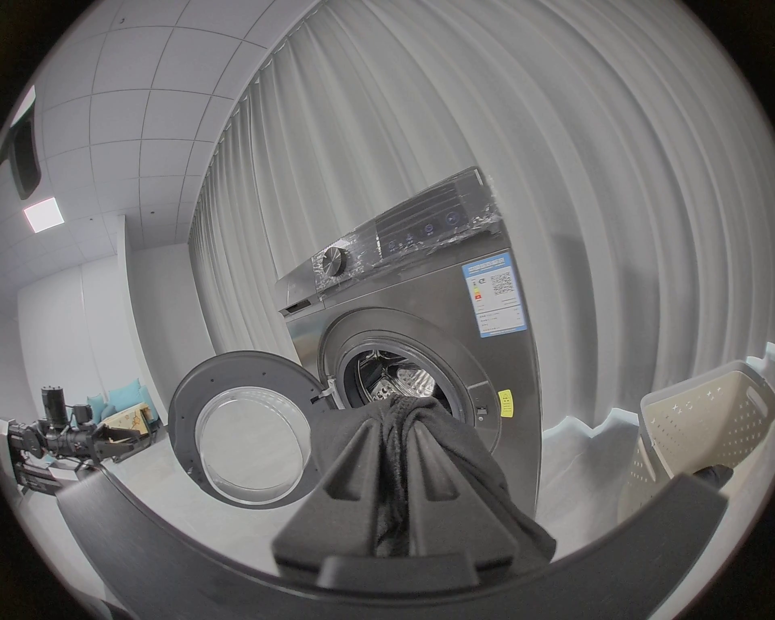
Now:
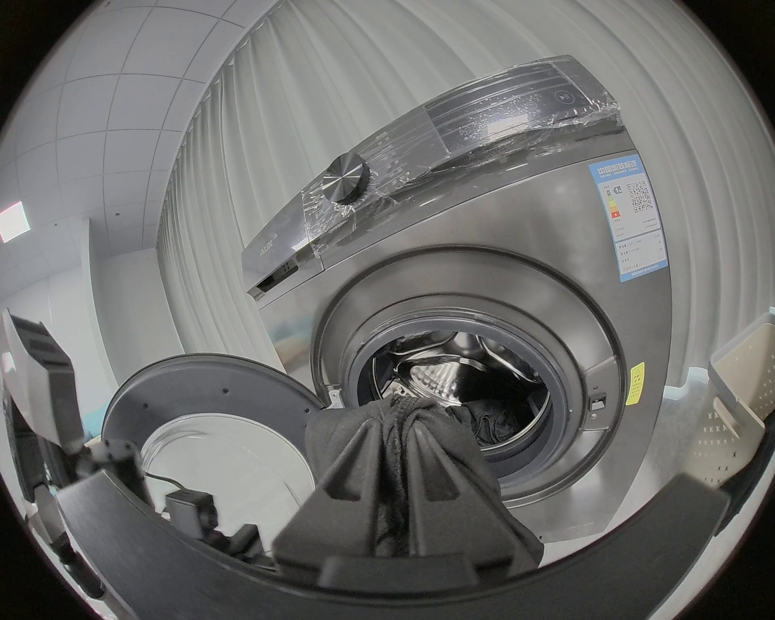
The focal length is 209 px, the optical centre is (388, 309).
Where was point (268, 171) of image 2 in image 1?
[293, 197]
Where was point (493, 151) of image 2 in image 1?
[405, 258]
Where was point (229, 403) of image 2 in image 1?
[265, 382]
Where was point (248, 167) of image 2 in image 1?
[275, 190]
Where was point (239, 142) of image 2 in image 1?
[267, 165]
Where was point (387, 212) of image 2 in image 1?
[355, 284]
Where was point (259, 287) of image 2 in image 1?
[287, 310]
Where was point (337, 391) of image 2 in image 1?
[332, 380]
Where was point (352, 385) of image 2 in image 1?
[340, 377]
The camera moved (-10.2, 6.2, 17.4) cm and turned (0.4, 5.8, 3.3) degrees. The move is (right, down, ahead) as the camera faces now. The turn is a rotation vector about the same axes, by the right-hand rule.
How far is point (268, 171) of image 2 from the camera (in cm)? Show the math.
Match in image 1: (293, 197)
Lens distortion: too large to triangulate
Depth by eye ≈ 77.1 cm
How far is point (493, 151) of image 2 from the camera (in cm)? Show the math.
Match in image 1: (405, 258)
Lens distortion: too large to triangulate
Depth by eye ≈ 14.6 cm
